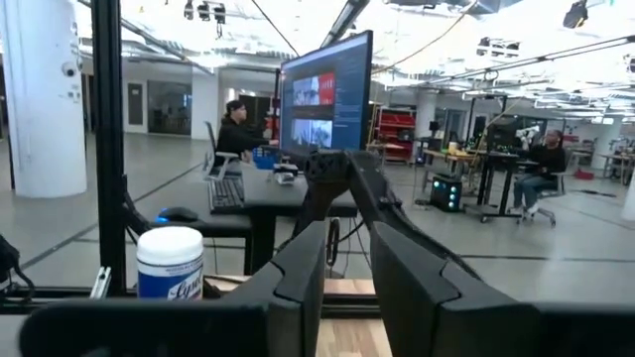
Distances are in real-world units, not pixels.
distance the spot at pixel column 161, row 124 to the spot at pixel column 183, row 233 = 18 feet
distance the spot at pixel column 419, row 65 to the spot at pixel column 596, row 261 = 12 feet
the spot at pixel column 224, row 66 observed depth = 18 feet
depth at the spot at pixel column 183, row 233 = 2 feet
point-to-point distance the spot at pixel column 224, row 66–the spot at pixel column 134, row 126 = 6 feet
